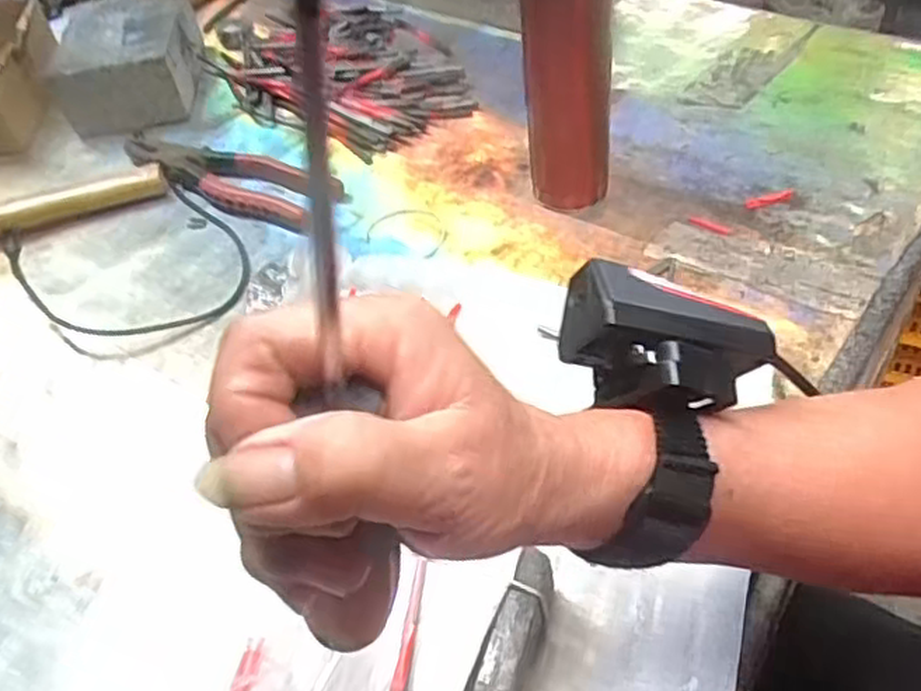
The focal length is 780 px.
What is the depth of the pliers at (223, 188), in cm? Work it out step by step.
Opposite edges: (125, 146), (306, 195)
Real size across the view ≈ 15.1 cm
Size in the image = sqrt((306 - 125)^2 + (195 - 146)^2) = 188 px
Distance from the camera = focal length * real size / size in the image = 780 * 15.1 / 188 = 62.6 cm
